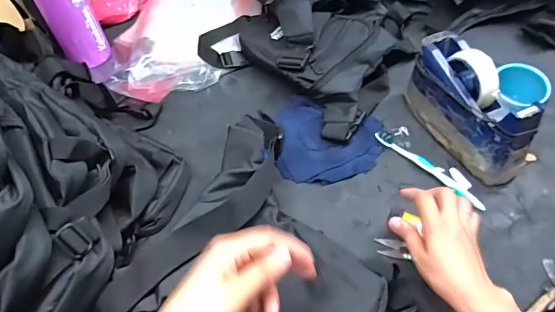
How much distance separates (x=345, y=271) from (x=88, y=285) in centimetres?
26.7

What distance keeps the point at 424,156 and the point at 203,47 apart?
415mm

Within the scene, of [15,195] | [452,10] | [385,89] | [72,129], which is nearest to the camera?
[15,195]

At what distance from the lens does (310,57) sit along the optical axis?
2.165 feet

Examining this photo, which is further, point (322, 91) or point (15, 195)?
point (322, 91)

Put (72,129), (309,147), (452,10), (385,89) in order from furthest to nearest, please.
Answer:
1. (452,10)
2. (385,89)
3. (309,147)
4. (72,129)

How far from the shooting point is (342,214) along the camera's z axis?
54.6cm

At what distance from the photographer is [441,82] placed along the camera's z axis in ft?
1.843

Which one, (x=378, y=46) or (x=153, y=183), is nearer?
(x=153, y=183)

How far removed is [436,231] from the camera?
16.39 inches

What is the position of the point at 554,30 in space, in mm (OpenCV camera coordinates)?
(500, -227, 722)

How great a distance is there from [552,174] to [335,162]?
11.98 inches

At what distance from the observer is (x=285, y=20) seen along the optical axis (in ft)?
2.198

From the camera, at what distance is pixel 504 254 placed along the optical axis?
1.637 feet

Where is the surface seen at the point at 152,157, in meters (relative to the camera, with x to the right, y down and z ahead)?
(-0.179, 0.003, 0.567)

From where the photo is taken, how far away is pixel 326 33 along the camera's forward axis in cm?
68.2

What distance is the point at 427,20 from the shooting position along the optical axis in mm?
774

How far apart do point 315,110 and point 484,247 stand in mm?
305

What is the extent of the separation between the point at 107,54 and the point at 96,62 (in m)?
0.027

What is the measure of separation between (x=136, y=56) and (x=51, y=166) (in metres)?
0.373

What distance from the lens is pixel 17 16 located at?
2.260 ft

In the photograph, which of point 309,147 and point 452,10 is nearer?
point 309,147

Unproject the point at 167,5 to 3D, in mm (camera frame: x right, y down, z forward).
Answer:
(-212, -292, 773)
